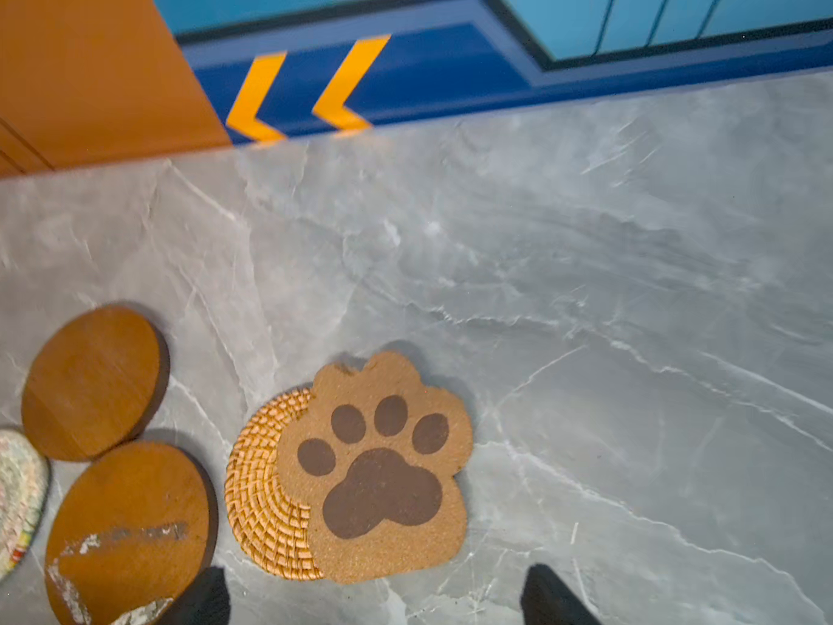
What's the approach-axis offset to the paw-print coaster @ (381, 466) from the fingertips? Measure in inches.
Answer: Around 5.0 in
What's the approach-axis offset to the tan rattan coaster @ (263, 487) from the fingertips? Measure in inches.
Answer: Around 5.2 in
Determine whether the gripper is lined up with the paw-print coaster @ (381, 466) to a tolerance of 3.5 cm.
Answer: Nope
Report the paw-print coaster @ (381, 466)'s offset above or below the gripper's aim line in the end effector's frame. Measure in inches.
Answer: 3.0 in down
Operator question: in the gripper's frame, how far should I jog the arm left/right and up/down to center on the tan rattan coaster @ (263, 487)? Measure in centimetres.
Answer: 7.2 cm left, 9.8 cm down
